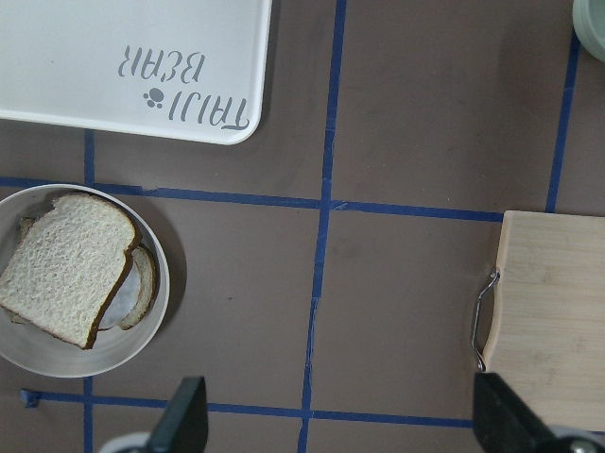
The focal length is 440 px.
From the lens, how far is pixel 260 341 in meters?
0.48

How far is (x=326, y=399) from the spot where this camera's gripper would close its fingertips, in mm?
363

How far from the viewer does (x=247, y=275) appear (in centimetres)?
47.1

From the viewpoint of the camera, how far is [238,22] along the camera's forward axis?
42.9 cm

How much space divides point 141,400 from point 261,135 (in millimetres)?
326

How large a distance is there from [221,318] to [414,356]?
0.22 m

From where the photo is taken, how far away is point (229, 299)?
475 millimetres

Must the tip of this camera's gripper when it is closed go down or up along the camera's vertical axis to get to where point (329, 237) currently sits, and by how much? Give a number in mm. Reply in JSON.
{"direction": "up", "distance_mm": 45}

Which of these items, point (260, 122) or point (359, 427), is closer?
point (260, 122)

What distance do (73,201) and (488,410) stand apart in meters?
0.43

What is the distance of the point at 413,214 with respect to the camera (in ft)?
1.52

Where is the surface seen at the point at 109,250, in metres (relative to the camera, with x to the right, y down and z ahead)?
(-0.203, 0.028, 0.447)

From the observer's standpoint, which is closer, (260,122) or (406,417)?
(260,122)

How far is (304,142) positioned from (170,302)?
22.6cm

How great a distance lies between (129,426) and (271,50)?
442 mm

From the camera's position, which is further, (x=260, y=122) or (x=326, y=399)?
(x=326, y=399)

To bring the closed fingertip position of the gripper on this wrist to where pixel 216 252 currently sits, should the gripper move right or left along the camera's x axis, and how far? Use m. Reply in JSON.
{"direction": "left", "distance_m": 0.109}

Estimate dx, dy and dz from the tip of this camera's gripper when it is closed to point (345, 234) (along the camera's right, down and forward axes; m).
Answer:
(0.029, -0.048, 0.306)

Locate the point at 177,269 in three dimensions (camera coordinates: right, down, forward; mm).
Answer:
(-141, 49, 470)

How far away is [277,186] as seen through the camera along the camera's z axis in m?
0.46

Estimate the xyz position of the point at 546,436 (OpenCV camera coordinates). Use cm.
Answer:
(6.0, 5.4, 11.0)

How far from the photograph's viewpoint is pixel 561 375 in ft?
1.56

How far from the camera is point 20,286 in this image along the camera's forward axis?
44.4 centimetres

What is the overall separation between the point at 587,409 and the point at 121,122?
0.59 m

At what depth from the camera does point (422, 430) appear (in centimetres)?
50.2
